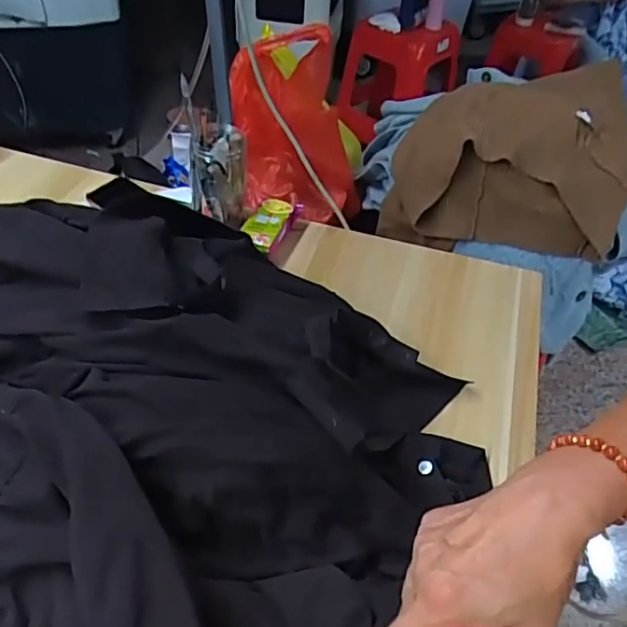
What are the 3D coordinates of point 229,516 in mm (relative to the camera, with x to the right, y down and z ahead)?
(-69, 166, 472)

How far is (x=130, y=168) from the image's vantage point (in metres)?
1.109

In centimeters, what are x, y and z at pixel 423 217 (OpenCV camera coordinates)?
(18.0, -15.7, 95.8)

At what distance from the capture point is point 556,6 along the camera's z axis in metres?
2.424

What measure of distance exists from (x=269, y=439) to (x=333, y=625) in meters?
0.152

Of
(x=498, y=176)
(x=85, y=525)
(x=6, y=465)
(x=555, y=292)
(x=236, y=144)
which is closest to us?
(x=85, y=525)

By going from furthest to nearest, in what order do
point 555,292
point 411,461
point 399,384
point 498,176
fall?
1. point 555,292
2. point 498,176
3. point 399,384
4. point 411,461

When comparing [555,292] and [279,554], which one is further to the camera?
[555,292]

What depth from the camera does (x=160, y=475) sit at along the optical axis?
17.86 inches

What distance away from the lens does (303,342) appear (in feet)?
2.014

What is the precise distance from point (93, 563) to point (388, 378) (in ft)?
1.241

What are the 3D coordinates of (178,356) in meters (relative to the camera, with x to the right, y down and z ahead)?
(-0.123, 0.040, 0.524)

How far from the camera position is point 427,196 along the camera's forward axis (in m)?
0.949

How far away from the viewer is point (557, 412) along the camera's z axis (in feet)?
5.157

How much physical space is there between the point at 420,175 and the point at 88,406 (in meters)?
0.677

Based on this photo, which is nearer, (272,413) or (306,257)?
(272,413)

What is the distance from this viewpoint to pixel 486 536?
0.323 metres

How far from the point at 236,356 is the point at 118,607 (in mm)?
221

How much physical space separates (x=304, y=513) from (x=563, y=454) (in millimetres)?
232

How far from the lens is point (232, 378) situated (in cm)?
51.3

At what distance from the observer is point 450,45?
2.103m

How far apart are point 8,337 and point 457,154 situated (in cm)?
67.1

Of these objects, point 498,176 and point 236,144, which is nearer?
point 236,144
